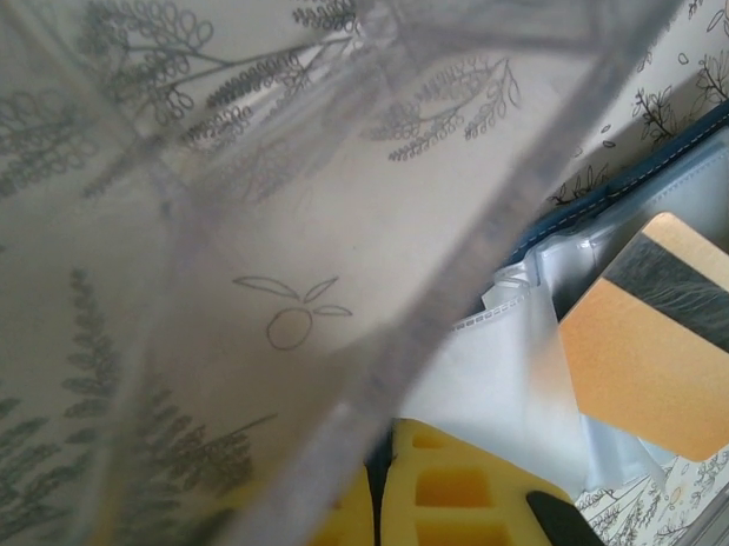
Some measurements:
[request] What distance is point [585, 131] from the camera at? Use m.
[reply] 0.11
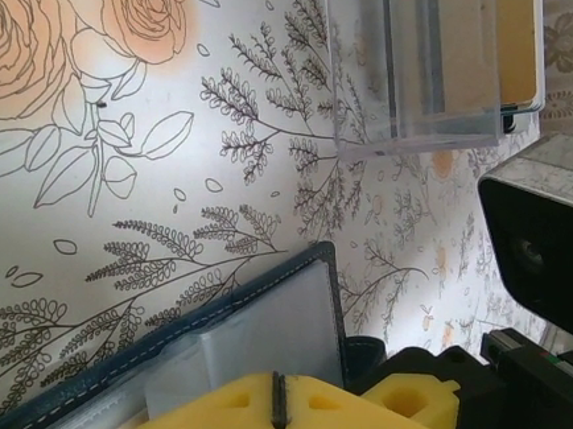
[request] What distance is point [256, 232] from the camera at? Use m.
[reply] 0.16
